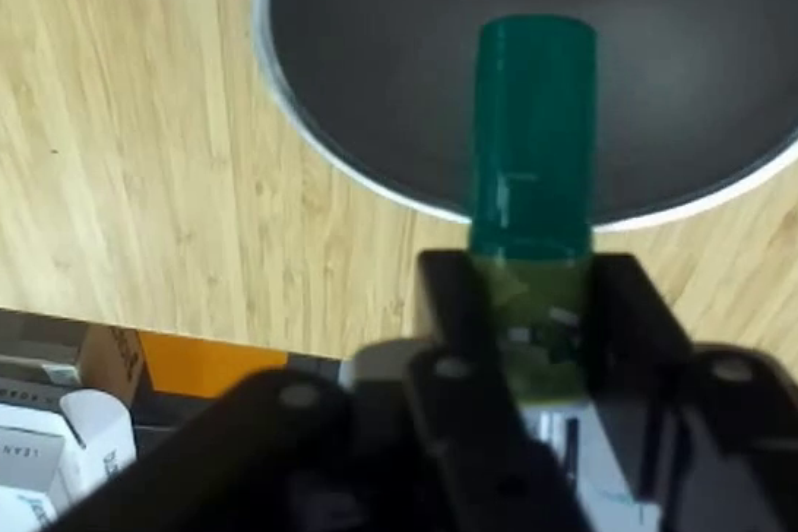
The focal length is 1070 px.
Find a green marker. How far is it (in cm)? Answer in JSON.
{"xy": [535, 73], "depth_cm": 16.2}
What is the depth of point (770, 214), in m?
0.33
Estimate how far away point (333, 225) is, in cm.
36.4
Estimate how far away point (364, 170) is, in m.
0.18
